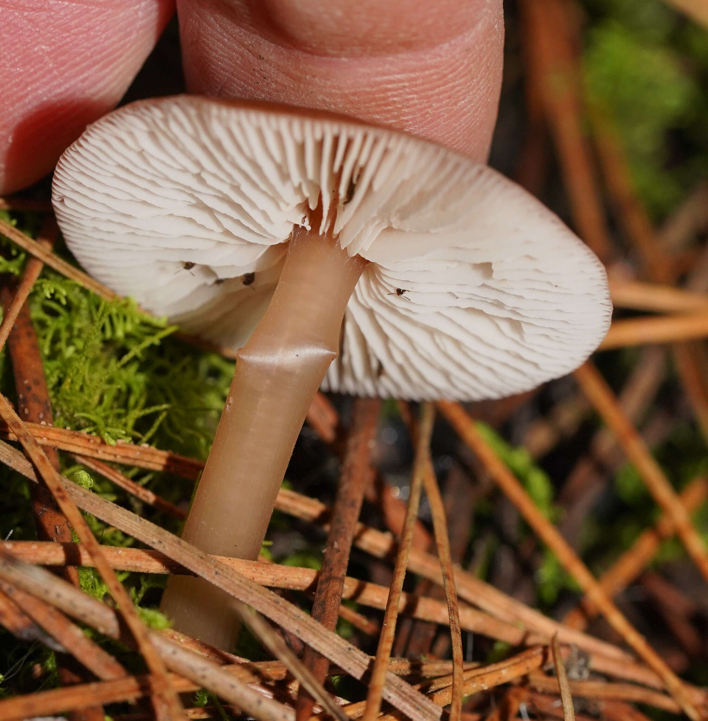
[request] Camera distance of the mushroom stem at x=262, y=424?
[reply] 5.6 centimetres
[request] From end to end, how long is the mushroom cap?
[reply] 3.1 centimetres
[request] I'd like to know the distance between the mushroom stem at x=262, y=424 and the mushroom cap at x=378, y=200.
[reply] 1.4 centimetres
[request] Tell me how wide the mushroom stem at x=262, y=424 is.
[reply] 0.4 centimetres
